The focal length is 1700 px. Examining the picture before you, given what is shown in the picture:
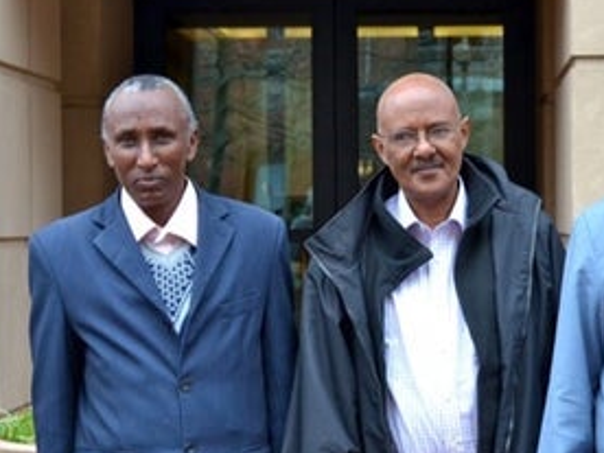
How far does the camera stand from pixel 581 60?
869 cm

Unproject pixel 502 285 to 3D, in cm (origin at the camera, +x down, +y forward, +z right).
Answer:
(14, 410, 48)

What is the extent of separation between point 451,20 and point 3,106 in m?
3.21

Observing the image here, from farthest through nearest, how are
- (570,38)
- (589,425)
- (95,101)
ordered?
(95,101) > (570,38) > (589,425)

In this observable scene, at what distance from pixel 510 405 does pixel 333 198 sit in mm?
6942

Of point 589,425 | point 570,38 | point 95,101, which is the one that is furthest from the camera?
point 95,101

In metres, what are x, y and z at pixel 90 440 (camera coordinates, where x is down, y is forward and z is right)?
(0.53, 4.26, -0.52)

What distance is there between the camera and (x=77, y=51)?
1059 cm

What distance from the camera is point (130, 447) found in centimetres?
421

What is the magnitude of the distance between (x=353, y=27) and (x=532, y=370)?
23.5 feet

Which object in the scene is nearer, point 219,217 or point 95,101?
point 219,217

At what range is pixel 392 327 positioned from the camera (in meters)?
4.15

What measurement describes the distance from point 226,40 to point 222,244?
23.0 ft

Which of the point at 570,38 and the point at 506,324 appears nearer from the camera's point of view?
the point at 506,324

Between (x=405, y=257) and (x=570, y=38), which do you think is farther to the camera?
(x=570, y=38)

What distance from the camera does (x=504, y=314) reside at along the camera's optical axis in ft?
13.4

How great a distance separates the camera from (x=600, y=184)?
28.5 ft

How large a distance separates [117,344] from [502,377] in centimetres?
95

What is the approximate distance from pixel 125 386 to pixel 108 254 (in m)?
0.33

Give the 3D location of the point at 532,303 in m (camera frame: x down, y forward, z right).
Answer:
(0.19, 4.11, 0.56)

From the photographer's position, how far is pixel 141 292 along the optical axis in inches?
167

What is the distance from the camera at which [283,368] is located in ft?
14.1

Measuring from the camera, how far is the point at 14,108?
9.40 meters
